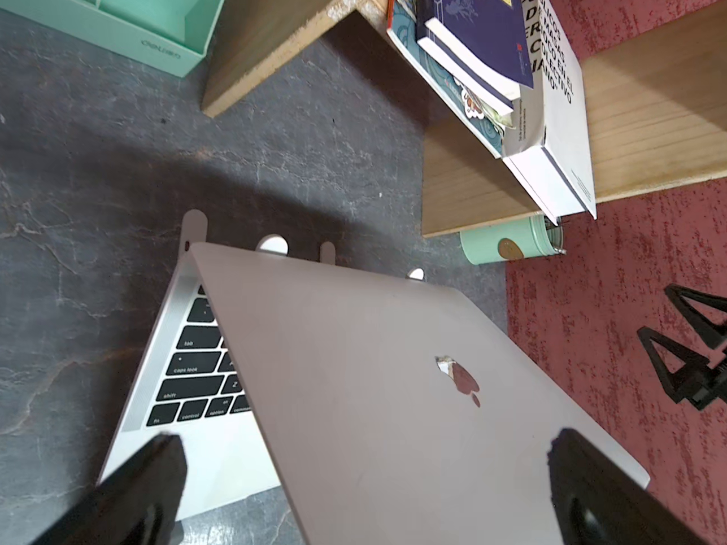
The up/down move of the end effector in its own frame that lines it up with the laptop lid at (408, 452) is 8.5 centimeters down.
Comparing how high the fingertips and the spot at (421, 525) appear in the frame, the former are higher.
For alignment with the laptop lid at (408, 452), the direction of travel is right.
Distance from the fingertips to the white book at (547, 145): 32.8 centimeters.
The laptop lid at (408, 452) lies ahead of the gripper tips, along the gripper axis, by 5.8 centimeters.
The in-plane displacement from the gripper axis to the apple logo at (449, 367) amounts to 6.2 centimeters to the right and 11.8 centimeters down.
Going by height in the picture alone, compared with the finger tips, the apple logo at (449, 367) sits higher.
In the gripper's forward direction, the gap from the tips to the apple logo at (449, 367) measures 14.3 centimeters.
